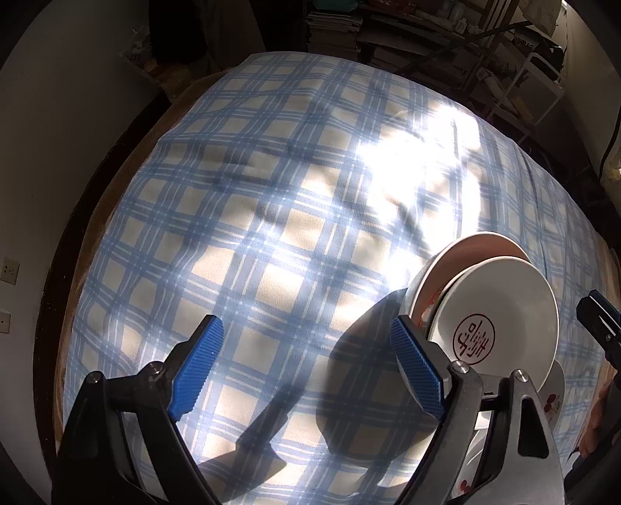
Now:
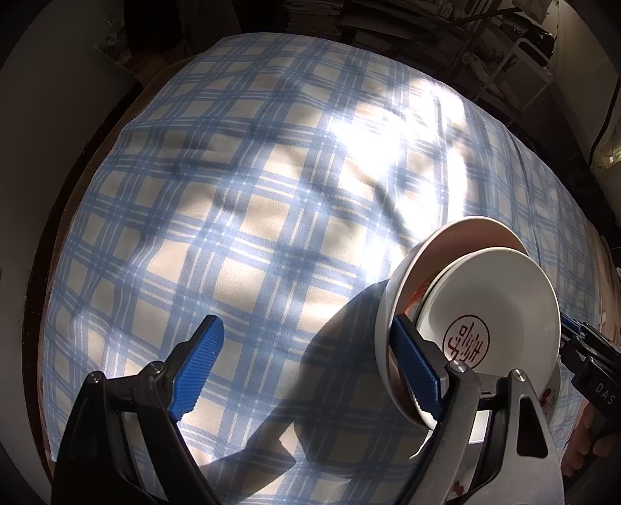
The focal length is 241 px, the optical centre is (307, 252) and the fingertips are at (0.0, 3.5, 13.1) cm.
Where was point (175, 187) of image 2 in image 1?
[217, 198]
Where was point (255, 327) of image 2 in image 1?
[293, 326]
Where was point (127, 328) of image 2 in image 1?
[167, 324]
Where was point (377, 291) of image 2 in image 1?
[399, 297]
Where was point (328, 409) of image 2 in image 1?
[352, 403]
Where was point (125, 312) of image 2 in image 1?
[167, 310]
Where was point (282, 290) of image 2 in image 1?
[318, 294]
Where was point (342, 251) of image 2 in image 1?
[370, 261]
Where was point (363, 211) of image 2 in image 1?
[388, 226]
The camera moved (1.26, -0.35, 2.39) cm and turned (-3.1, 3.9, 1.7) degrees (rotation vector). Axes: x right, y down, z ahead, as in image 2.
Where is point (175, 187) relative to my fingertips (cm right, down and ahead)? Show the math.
Same point in image 1: (217, 198)
Lens distortion: too large to triangulate
Depth ≈ 17.2 cm
Right of the camera ≈ -10.9 cm
Down from the camera ≈ -5.4 cm
Offset = (right, down, depth) - fingertips = (-10.9, -5.4, 17.2) - (0.0, 3.5, 13.1) = (-10.9, -8.9, 4.1) cm
Between the fingers? no
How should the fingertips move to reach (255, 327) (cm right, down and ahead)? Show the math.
Same point in image 1: (293, 326)
Lens distortion: small
With the camera's turn undone = (293, 326) rotated by (3.1, -3.9, -1.7) degrees = (279, 313)
Disparity in x = 279 - 255 = 24 px
Pixels from centre = 279 - 307 = -28 px
Depth = (focal length × move right - pixels from centre × move ahead) / disparity = (241 × 1.26 - (-28) × 2.39) / 24 = (303.66 - (-66.92)) / 24 = 370.58 / 24 = 15.4 cm
Right of the camera ≈ -3.5 cm
Down from the camera ≈ 5.1 cm
Offset = (right, down, depth) - fingertips = (-3.5, 5.1, 15.4) - (0.0, 3.5, 13.1) = (-3.5, 1.6, 2.3) cm
Between the fingers? no
